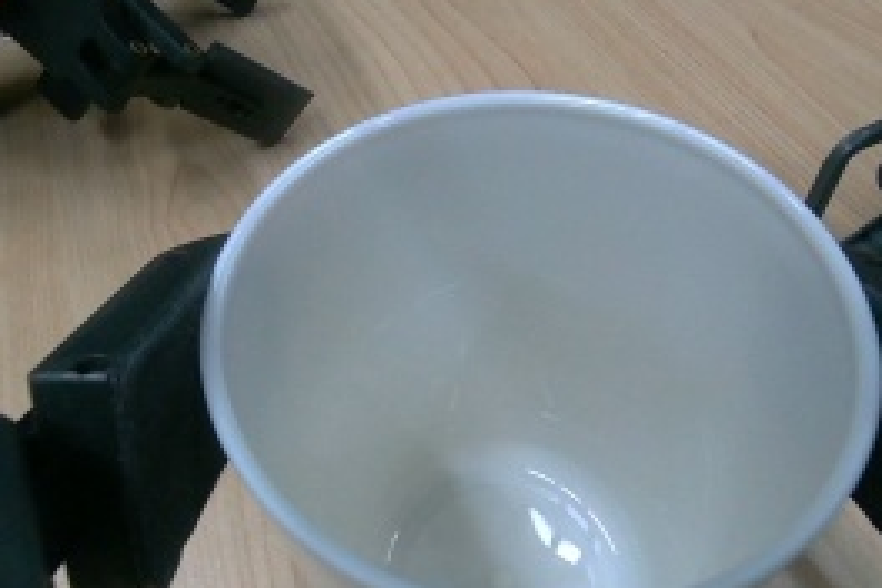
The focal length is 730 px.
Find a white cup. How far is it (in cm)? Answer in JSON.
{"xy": [542, 345], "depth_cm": 12.7}
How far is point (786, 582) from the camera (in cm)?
15.5
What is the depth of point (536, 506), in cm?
14.1
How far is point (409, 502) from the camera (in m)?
0.137
